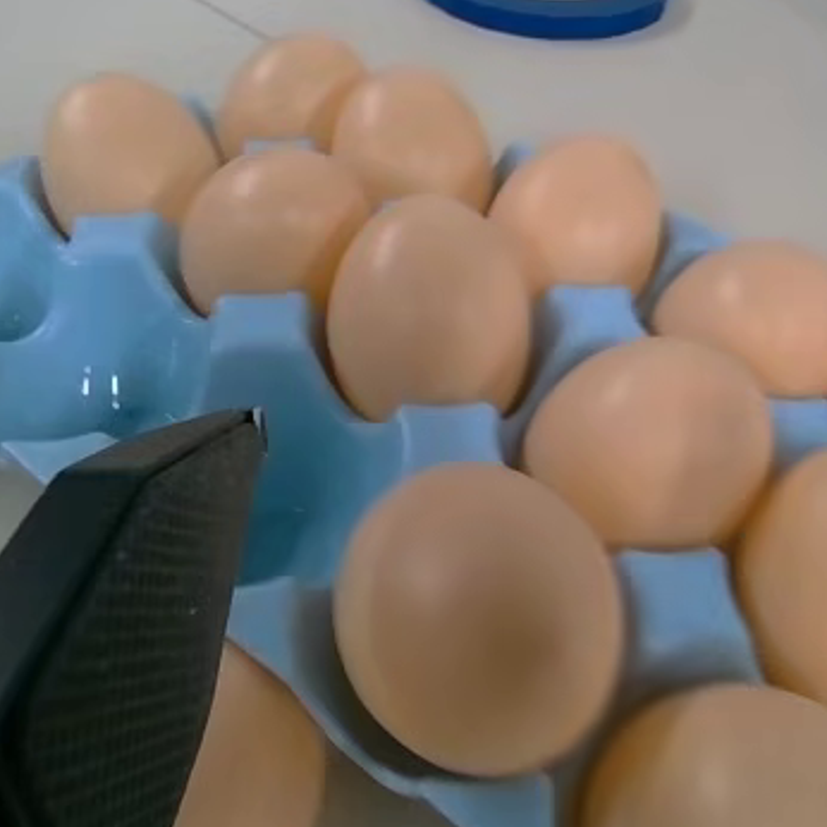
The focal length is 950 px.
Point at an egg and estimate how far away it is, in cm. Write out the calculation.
Position in the image: (479, 620)
Edges: (370, 511), (590, 731)
Size in pixels = sqrt((590 - 370)^2 + (731 - 511)^2) = 311 px
True size ≈ 4.5 cm
Depth = focal length * true size / size in pixels = 950 * 4.5 / 311 = 13.7 cm
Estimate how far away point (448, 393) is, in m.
0.177
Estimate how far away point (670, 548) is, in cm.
16.1
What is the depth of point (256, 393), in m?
0.176
